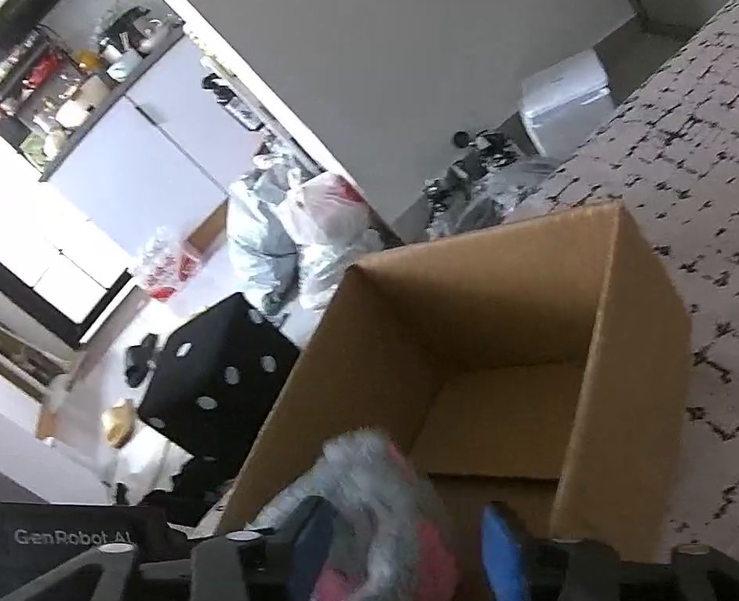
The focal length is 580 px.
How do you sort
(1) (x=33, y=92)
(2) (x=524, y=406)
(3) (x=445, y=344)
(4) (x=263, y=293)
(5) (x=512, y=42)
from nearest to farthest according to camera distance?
(2) (x=524, y=406) < (3) (x=445, y=344) < (5) (x=512, y=42) < (4) (x=263, y=293) < (1) (x=33, y=92)

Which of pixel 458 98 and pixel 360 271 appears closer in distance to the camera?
pixel 360 271

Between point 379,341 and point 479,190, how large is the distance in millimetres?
820

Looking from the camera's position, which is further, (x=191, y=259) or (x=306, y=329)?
(x=191, y=259)

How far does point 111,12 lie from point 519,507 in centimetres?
272.9

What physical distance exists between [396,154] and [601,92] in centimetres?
47.9

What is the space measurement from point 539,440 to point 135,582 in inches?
8.75

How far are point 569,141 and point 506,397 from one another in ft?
3.256

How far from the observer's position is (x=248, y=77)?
4.028ft

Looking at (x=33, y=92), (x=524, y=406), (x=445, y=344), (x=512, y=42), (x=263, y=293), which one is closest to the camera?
(x=524, y=406)

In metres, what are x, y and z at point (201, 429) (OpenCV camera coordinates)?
(-0.352, 0.261, 1.164)

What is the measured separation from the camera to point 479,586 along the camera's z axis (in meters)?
0.232

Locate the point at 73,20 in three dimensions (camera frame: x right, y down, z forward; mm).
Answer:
(-1378, -1334, 2256)

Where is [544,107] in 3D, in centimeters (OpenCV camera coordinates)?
(35.8, -41.2, 115.1)

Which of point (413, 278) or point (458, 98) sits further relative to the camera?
point (458, 98)

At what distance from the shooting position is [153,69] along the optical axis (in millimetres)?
2100

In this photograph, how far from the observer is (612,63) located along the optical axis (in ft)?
4.440

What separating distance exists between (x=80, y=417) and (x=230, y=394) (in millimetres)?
1471

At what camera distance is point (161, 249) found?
7.433 feet

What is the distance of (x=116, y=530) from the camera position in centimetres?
14.0

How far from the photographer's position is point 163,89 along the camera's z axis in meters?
2.150

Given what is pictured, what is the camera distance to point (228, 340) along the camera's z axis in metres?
1.172

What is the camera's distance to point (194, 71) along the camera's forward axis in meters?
2.152
